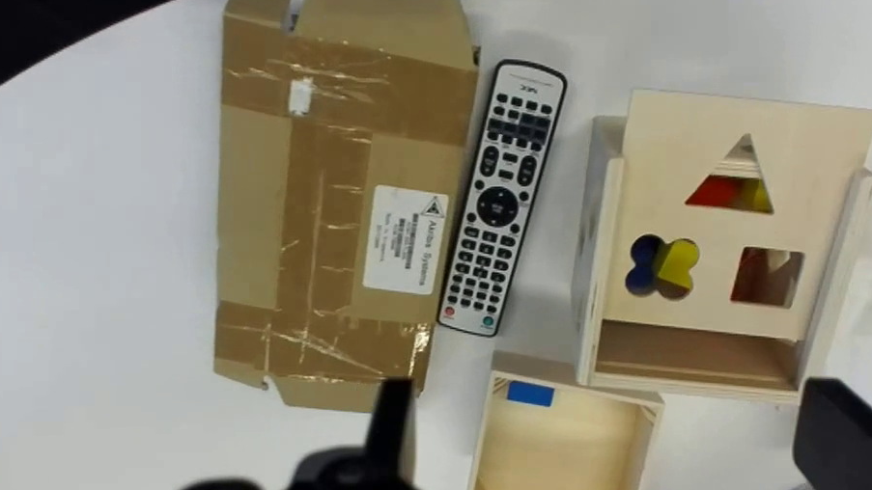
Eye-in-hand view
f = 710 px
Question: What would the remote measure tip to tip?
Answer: 20.1 cm

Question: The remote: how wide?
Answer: 4.7 cm

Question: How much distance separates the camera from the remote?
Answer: 47.3 cm

